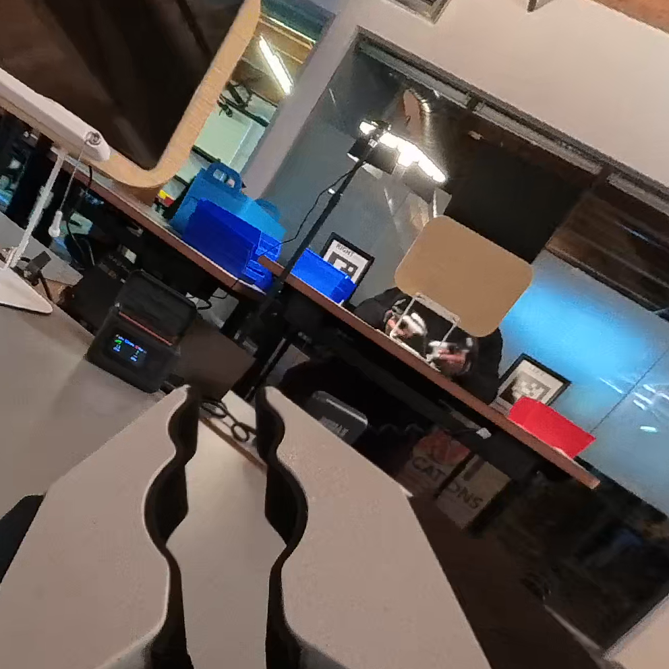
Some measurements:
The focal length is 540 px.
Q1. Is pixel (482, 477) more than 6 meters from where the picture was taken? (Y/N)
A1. N

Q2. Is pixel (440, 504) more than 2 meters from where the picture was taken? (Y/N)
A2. Y

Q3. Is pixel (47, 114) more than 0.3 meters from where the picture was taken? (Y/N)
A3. Y

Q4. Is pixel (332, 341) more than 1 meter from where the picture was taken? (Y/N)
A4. Y

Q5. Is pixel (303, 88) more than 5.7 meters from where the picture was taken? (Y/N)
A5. N

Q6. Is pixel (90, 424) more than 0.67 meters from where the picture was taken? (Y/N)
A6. N

